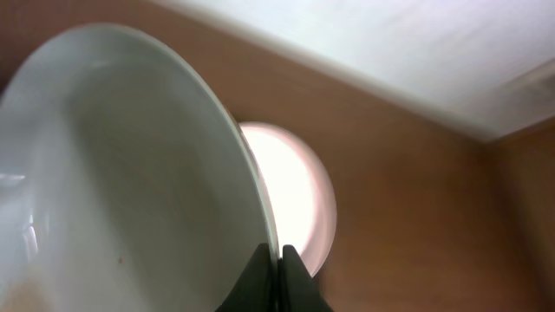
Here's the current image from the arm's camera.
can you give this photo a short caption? a pale, shiny round object held close to the camera, with a blurry white round item on a brown surface behind it.
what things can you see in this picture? a big pale grey round object, a white round item, dark gripper tips and a brown surface
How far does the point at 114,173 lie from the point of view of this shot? I'd say 5.0 inches.
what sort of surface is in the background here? a brown, wood-like surface
